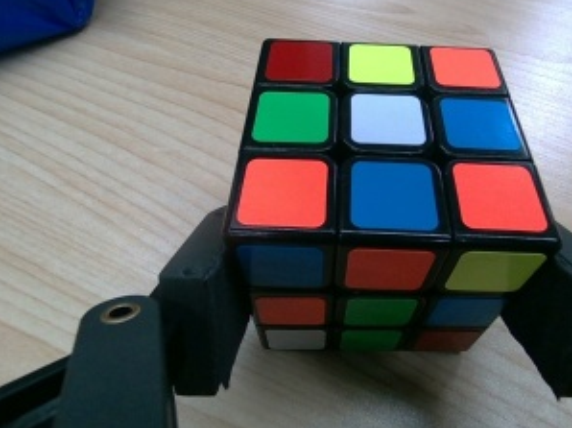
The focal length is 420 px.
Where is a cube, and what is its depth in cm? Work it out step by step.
Pixel: (384, 139)
Opposite edges: (231, 194), (544, 197)
Size in pixels = sqrt((544 - 231)^2 + (197 - 194)^2) = 313 px
Actual size: about 5.2 cm
Depth = focal length * actual size / size in pixels = 420 * 5.2 / 313 = 7.0 cm
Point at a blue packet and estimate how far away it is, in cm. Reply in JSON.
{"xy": [0, 8], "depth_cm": 16.1}
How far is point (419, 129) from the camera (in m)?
0.076
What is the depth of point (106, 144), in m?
0.151
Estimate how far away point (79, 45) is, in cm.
18.6
